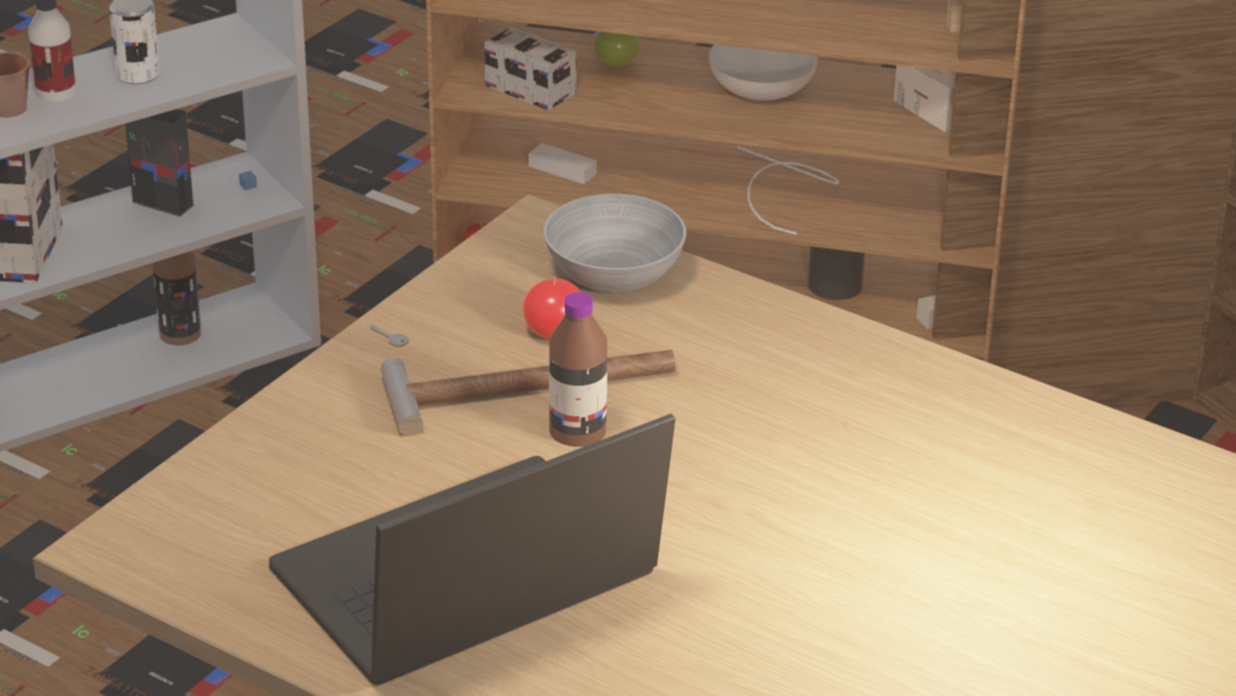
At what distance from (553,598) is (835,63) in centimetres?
188.1

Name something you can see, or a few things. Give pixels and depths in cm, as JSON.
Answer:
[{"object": "bottle", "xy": [577, 374], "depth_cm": 294.2}, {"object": "bowl", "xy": [614, 241], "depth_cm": 330.5}]

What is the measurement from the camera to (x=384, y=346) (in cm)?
314.3

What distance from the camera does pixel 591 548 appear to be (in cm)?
273.8

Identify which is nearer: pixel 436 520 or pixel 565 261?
pixel 436 520

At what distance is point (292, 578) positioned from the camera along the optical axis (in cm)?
278.9

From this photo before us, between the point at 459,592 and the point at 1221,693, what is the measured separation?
0.73 m

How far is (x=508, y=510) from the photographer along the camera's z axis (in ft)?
8.63

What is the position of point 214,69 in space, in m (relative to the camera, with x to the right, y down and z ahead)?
(-0.619, -0.427, 4.350)

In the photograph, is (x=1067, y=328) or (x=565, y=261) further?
(x=1067, y=328)

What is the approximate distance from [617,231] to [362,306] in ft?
4.99

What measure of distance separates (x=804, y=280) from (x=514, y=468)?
5.452 ft

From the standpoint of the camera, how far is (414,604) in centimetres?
263.2

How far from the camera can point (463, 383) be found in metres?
3.05

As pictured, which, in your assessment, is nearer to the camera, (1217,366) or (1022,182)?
(1022,182)

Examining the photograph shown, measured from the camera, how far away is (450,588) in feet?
8.69

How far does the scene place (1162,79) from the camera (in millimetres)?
4212

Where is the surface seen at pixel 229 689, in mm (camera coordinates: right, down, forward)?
(-543, 476, 3963)
